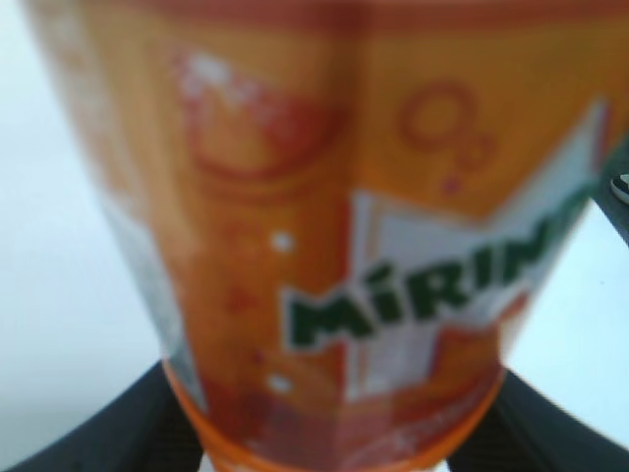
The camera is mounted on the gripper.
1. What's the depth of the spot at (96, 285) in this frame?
0.179 m
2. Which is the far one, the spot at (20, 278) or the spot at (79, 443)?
the spot at (20, 278)
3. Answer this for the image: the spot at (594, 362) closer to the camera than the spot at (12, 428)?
no
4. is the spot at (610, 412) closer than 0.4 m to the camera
yes
